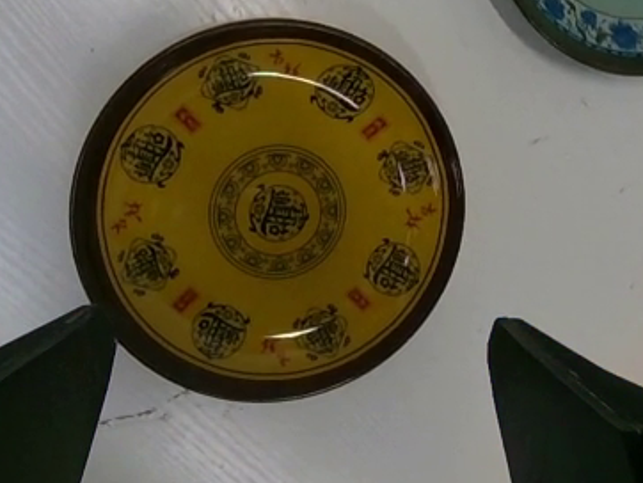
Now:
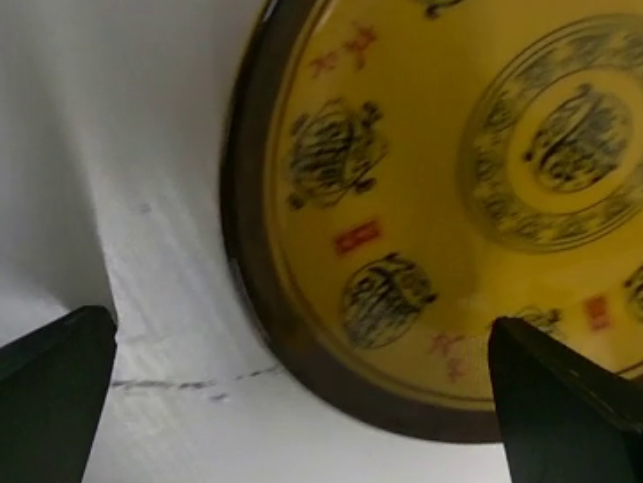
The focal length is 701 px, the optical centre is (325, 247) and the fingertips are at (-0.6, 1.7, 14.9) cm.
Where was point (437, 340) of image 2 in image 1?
[264, 343]
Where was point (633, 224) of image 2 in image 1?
[343, 242]
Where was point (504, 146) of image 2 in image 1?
[236, 228]
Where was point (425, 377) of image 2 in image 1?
[266, 366]
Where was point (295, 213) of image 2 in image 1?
[142, 297]
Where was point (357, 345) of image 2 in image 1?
[213, 358]
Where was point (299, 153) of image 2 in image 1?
[129, 268]
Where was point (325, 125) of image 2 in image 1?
[137, 251]
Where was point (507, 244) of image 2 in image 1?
[272, 277]
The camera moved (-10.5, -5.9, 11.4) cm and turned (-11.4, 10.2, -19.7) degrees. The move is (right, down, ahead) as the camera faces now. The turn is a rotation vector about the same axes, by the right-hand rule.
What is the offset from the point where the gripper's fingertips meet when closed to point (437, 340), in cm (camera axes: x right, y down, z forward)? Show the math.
Same point in image 1: (264, 343)
Lens distortion: small
Without the rotation = (264, 343) rotated by (11.4, -10.2, 19.7) degrees = (132, 157)
Parallax in x = 132 − 437 = -305 px
Pixels from centre = 132 − 325 = -193 px
Depth = (focal length × move right − pixels from centre × move ahead) ÷ parallax = (701 × (-10.5) − (-193) × 11.4) ÷ (-305) = (-7360.5 − (-2200.2)) ÷ (-305) = -5160.3 ÷ (-305) = 16.9 cm
Right of the camera = (x − centre x) × depth ÷ focal length = (437 − 325) × 16.9 ÷ 701 = 2.7 cm
Down from the camera = (y − centre y) × depth ÷ focal length = (340 − 247) × 16.9 ÷ 701 = 2.2 cm
Offset = (right, down, depth) − fingertips = (2.7, 2.2, 16.9) − (-0.6, 1.7, 14.9) = (3.3, 0.5, 2.0) cm
Between the fingers? no
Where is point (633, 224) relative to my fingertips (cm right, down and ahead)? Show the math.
Same point in image 1: (343, 242)
Lens distortion: small
Without the rotation = (343, 242) rotated by (11.4, -10.2, 19.7) degrees = (244, 87)
Parallax in x = 244 − 633 = -389 px
Pixels from centre = 244 − 325 = -81 px
Depth = (focal length × move right − pixels from centre × move ahead) ÷ parallax = (701 × (-10.5) − (-81) × 11.4) ÷ (-389) = (-7360.5 − (-923.4)) ÷ (-389) = -6437.1 ÷ (-389) = 16.5 cm
Right of the camera = (x − centre x) × depth ÷ focal length = (633 − 325) × 16.5 ÷ 701 = 7.2 cm
Down from the camera = (y − centre y) × depth ÷ focal length = (224 − 247) × 16.5 ÷ 701 = -0.5 cm
Offset = (right, down, depth) − fingertips = (7.2, -0.5, 16.5) − (-0.6, 1.7, 14.9) = (7.8, -2.2, 1.6) cm
Between the fingers? no
